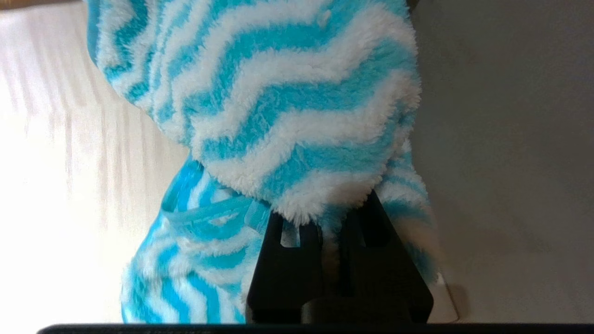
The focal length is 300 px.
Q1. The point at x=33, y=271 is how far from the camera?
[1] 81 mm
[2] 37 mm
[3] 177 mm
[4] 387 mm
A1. 3

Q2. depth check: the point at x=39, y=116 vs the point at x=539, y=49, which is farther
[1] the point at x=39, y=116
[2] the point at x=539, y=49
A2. 1

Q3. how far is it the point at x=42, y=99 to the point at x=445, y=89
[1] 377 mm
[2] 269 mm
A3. 2

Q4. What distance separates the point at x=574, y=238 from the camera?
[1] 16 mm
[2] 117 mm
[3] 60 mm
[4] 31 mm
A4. 2

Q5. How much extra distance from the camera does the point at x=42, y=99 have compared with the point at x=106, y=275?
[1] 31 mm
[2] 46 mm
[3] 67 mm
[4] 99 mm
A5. 1

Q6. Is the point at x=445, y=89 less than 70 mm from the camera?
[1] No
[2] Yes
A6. 1

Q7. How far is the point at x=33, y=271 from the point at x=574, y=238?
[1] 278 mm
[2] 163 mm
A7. 1

